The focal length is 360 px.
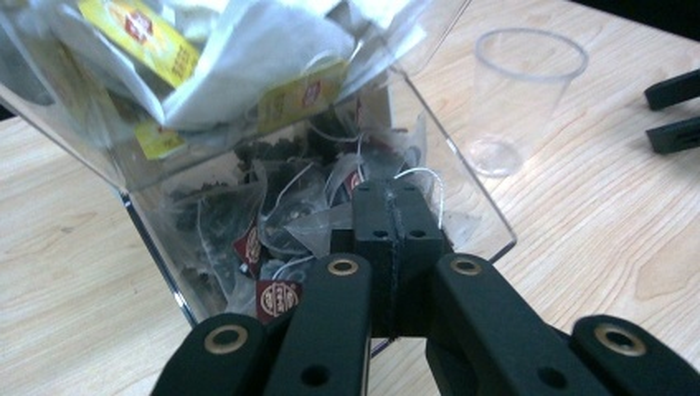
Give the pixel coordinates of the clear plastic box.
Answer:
[461,177]

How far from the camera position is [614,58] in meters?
0.406

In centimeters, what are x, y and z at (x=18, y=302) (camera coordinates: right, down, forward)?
(-21.5, 6.8, 23.1)

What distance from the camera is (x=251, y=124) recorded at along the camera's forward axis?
0.115 m

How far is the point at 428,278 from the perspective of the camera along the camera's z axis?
0.083m

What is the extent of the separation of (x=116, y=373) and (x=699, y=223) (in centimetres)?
39.0

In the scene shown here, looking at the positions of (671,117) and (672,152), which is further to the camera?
(671,117)

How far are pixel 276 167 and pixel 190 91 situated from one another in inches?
3.18

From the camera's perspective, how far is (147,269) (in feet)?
0.797

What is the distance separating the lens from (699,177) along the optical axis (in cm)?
28.1

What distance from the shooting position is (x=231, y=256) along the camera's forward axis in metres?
0.149

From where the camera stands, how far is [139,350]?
207mm

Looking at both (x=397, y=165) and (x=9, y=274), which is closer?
(x=397, y=165)

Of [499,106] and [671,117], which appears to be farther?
[671,117]

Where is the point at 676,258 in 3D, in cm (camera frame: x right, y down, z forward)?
(21.5, 4.0, 23.5)

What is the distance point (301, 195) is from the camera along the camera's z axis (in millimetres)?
158

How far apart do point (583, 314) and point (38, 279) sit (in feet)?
1.156

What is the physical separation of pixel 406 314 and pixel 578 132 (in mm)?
318
